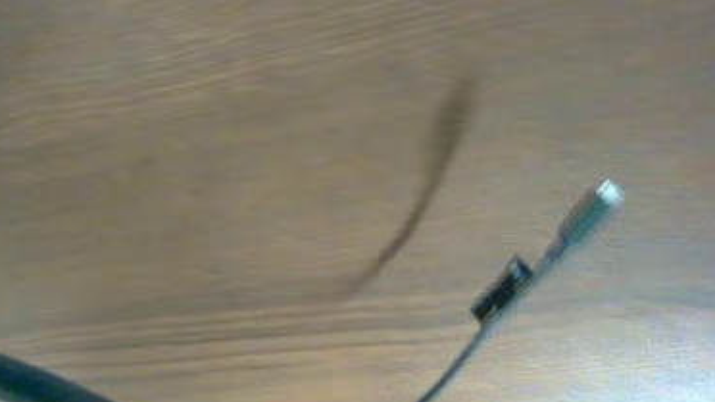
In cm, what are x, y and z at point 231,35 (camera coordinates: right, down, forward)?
(-8.0, -10.4, 38.7)

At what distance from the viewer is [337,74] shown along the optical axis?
382 mm

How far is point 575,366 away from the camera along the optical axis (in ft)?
1.19

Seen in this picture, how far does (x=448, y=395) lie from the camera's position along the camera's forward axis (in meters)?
0.37

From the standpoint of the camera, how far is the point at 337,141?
37.9 cm

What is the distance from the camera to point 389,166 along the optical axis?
0.38 meters

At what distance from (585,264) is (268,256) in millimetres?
178

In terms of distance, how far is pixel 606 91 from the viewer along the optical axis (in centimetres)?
37.2

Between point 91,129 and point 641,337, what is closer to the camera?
point 641,337

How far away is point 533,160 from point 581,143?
27 mm

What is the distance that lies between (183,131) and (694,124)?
0.944ft

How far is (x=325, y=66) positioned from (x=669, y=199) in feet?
0.66

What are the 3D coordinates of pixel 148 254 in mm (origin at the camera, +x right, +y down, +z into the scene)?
(-132, 34, 381)

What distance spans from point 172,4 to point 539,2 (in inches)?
8.67

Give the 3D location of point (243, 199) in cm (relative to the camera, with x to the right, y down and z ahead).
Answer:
(-7.1, -0.1, 38.0)

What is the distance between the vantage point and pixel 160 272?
1.245 ft

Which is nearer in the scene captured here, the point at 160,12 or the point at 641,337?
the point at 641,337

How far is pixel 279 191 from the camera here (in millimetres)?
379

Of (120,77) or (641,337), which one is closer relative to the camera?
(641,337)

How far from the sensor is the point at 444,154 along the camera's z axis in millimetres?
375

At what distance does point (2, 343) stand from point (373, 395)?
24.7cm
